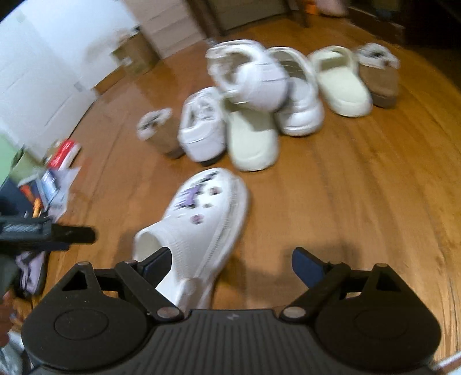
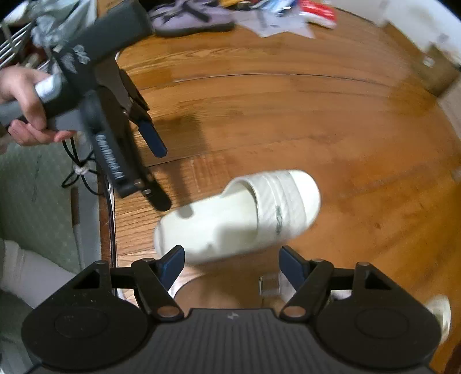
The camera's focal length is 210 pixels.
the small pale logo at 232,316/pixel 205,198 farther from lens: pixel 205,198
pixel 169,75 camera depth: 39.3 centimetres
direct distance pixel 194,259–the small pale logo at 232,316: 24.1 centimetres
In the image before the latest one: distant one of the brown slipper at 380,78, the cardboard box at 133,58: the cardboard box
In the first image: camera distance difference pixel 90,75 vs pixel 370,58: 106.1 centimetres
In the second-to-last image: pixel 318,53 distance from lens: 37.6 centimetres
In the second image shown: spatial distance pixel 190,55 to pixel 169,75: 9.0 centimetres
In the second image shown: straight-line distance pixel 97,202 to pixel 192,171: 16.7 centimetres
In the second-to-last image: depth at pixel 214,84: 61.1 centimetres
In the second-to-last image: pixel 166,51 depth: 110.8 centimetres
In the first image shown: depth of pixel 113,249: 40.8 centimetres
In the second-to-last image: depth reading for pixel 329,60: 37.9 centimetres
